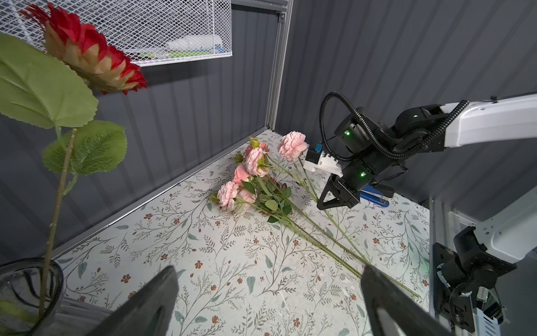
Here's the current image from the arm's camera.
the pink flower located at (293, 145) camera depth (centimeters): 45.3
side offset the pink flower located at (293, 145) (centimeters): right 6.1
